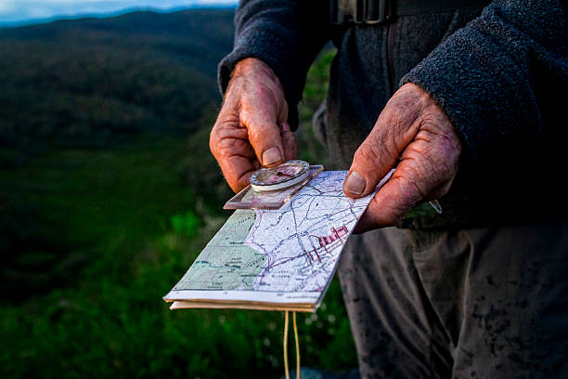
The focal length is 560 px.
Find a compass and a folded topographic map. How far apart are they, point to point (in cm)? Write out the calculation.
Compass: pixel (280, 176), depth: about 48.0 cm
Folded topographic map: pixel (274, 253), depth: about 40.0 cm
Gap across the image: about 5.7 cm
Depth gap = 48.0 - 40.0 = 8.0 cm
Straight-line distance = sqrt(gap across the image^2 + depth gap^2) = sqrt(5.7^2 + 8.0^2) = 9.8 cm
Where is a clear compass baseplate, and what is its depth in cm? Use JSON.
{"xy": [274, 186], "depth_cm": 46.9}
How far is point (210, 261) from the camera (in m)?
0.406
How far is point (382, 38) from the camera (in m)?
0.504
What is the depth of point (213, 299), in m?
0.365
